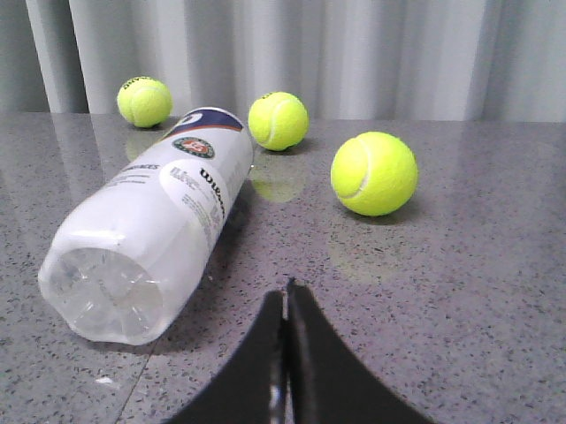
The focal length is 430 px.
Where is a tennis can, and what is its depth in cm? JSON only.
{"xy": [149, 230], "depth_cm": 20.5}
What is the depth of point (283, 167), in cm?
45.9
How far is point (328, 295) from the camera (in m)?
0.26
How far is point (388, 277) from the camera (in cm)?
27.5
